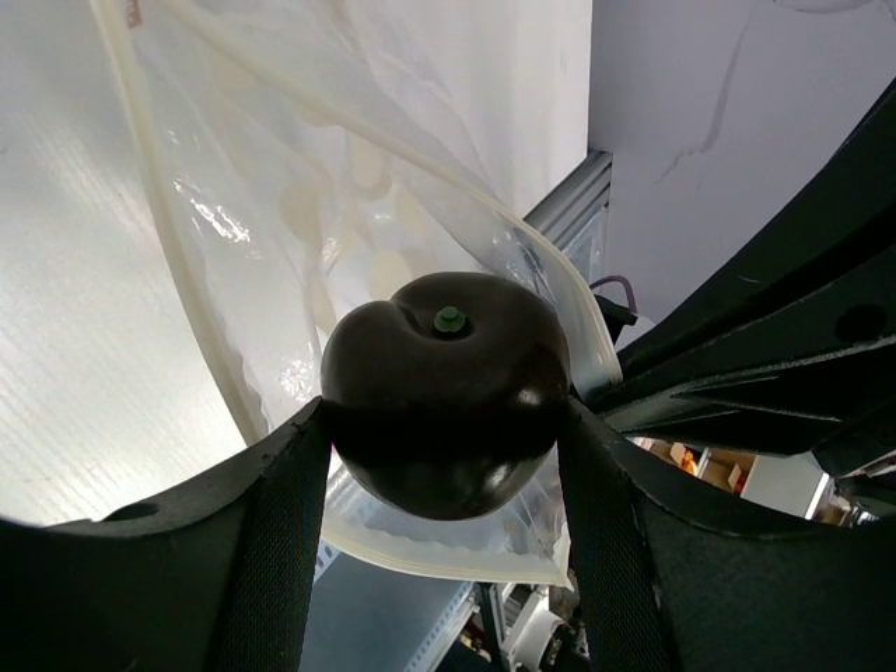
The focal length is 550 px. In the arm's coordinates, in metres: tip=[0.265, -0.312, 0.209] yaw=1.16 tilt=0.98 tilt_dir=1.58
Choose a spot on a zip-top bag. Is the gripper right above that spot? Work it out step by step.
Zip-top bag: at (282, 210)
Where the gripper would land: (445, 405)
Gap right in the picture: about 0.110 m, after correcting for the viewing angle (in raw pixels, the point is left of the landing spot)
Gap up in the picture: about -0.011 m, after correcting for the viewing angle (in raw pixels, the point is above the landing spot)
Picture right, in the arm's axes = (cos(yaw), sin(yaw)) = (cos(1.16), sin(1.16)) = (0.399, 0.917)
Picture up, in the arm's axes = (-sin(yaw), cos(yaw)) = (-0.917, 0.399)
Move = gap right * picture right + gap up * picture up = 0.110 * (0.399, 0.917) + (-0.011) * (-0.917, 0.399) = (0.054, 0.096) m
Goal = tip + move = (0.265, -0.312) + (0.054, 0.096) = (0.319, -0.216) m
Length of the move = sqrt(0.054^2 + 0.096^2) = 0.110 m
Lined up (within 0.02 m)? 0.110 >= 0.02, so no
